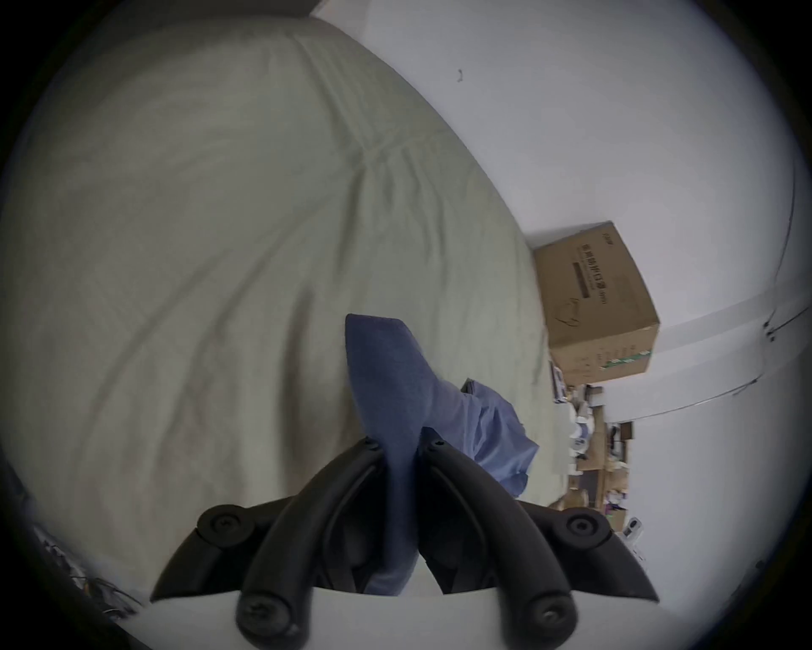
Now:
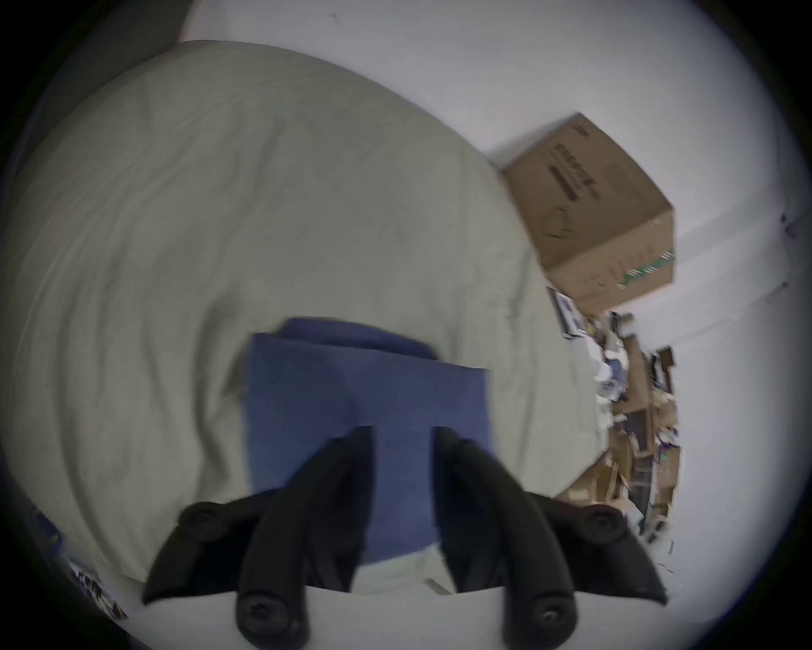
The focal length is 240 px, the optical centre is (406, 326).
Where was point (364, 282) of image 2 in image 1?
[485, 356]
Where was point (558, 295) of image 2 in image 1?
[555, 368]
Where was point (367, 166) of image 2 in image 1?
[480, 258]
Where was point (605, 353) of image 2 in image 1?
[577, 418]
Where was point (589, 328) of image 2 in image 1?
[569, 395]
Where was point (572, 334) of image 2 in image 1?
[559, 400]
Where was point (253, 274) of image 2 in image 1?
[446, 343]
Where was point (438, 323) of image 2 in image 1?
[507, 386]
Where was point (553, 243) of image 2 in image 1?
[561, 327]
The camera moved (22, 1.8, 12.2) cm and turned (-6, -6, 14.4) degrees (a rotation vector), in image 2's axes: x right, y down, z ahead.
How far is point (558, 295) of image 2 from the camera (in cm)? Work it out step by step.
Same point in image 1: (555, 368)
Lens distortion: too large to triangulate
Depth by eye: about 67.7 cm
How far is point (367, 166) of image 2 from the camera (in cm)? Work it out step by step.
Same point in image 1: (480, 258)
Lens distortion: too large to triangulate
Depth by eye: about 32.4 cm
